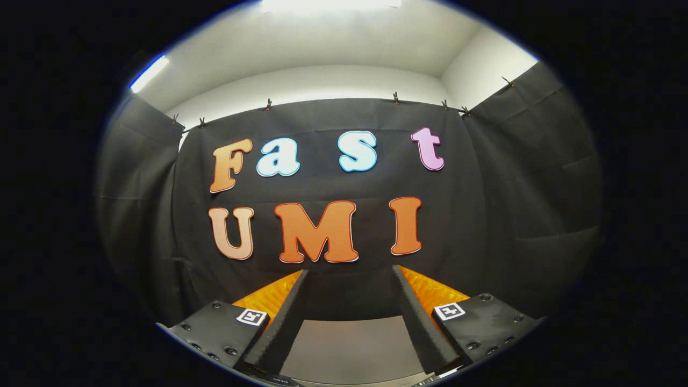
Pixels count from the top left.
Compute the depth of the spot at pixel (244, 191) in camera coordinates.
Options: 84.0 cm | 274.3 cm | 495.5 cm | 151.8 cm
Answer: 84.0 cm
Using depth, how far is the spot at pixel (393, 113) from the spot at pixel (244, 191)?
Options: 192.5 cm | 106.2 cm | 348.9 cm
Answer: 106.2 cm
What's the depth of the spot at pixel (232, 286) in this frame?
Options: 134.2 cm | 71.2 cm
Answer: 71.2 cm
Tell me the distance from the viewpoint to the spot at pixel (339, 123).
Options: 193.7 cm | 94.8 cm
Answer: 94.8 cm
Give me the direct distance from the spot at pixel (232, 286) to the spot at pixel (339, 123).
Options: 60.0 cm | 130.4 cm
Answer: 130.4 cm
